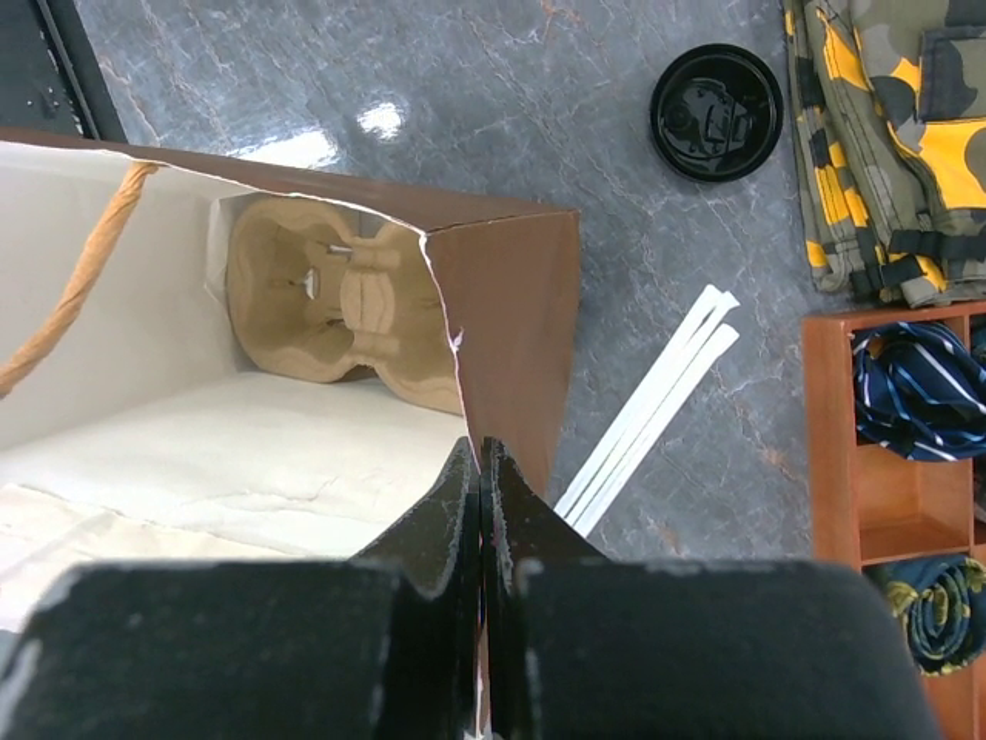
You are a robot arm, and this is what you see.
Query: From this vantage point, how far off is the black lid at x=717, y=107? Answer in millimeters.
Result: 414 mm
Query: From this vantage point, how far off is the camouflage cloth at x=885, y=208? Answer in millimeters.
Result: 401 mm
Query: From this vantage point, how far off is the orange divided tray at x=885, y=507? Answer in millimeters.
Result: 462 mm
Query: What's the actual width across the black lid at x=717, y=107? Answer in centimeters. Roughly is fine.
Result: 9 cm
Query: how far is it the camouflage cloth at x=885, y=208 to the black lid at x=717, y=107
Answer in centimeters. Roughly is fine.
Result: 13 cm
